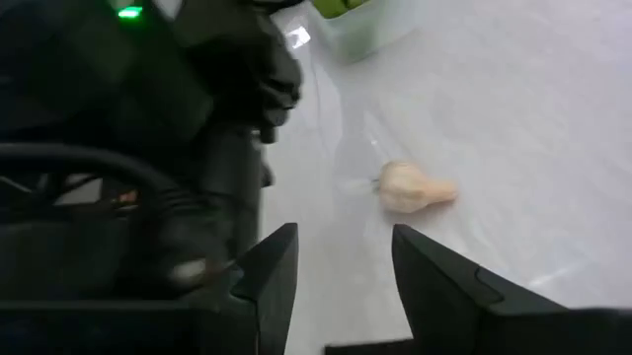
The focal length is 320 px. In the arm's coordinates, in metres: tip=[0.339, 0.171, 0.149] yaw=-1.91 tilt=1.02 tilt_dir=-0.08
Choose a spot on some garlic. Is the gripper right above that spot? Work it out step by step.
Garlic: at (409, 191)
Spot straight below the gripper: (417, 321)
Gap right in the image ≈ 0.013 m, after correcting for the viewing angle (in raw pixels, the point is left of the landing spot)
Gap up in the image ≈ 0.086 m
Image right, in the arm's axes = (cos(yaw), sin(yaw)) = (cos(-1.91), sin(-1.91)) = (-0.333, -0.943)
Image up, in the arm's axes = (-sin(yaw), cos(yaw)) = (0.943, -0.333)
Move = gap right * image right + gap up * image up = 0.013 * (-0.333, -0.943) + 0.086 * (0.943, -0.333) = (0.077, -0.041) m
New position = tip + move = (0.339, 0.171) + (0.077, -0.041) = (0.416, 0.130) m
Distance to move = sqrt(0.077^2 + (-0.041)^2) = 0.087 m
Lined up (within 0.02 m)? 0.087 >= 0.02, so no
